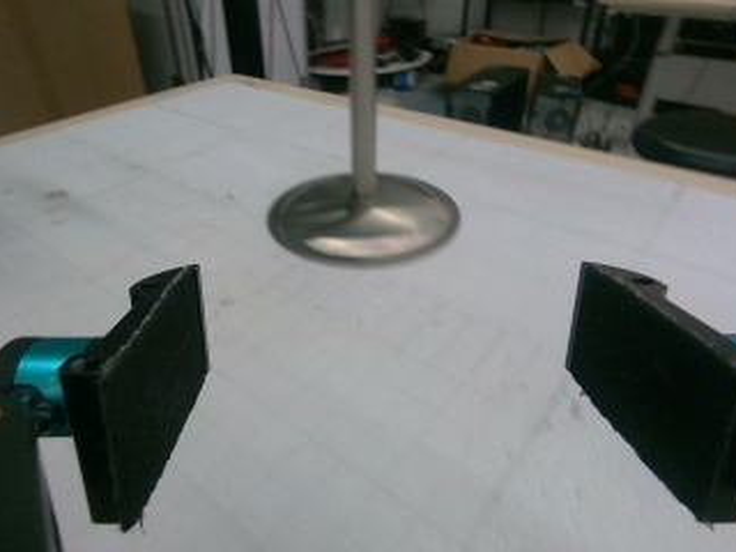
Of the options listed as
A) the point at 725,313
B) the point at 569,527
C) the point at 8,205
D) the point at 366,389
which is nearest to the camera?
the point at 569,527

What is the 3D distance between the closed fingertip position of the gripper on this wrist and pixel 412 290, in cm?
20.1

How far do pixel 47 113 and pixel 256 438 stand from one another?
6.299 ft

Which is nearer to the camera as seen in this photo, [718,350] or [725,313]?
[718,350]

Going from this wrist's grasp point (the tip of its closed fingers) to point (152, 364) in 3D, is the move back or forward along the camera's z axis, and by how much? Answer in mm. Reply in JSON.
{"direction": "back", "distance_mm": 37}

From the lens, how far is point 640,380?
86 mm

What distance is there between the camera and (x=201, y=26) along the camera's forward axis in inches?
52.62

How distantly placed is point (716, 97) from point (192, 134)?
1.873 m

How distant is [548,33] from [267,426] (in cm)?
353.1

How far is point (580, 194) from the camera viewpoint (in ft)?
1.383

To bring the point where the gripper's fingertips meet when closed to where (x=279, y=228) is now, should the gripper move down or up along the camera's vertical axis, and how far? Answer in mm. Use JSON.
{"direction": "up", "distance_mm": 41}

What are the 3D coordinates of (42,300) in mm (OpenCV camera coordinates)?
(-205, 15, 301)

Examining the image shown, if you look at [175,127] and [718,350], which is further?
[175,127]

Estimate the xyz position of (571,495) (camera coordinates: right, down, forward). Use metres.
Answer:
(0.081, 0.088, 0.205)

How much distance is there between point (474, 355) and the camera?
0.268 metres

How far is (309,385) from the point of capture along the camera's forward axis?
24.9cm

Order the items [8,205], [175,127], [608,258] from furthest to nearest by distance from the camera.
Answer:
[175,127], [8,205], [608,258]

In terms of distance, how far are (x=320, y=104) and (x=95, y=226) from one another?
0.341 metres

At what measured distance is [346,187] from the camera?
411mm

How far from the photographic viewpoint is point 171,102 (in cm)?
64.6

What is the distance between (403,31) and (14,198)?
3.305 m

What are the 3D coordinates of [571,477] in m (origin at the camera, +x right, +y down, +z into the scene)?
(0.083, 0.083, 0.211)

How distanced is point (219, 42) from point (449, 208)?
1.292 meters

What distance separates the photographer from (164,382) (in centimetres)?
8.0

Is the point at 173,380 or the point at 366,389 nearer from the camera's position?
the point at 173,380

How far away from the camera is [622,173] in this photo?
0.454 meters

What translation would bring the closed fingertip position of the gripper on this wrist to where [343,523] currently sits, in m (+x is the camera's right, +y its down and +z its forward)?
(-0.011, 0.089, 0.080)
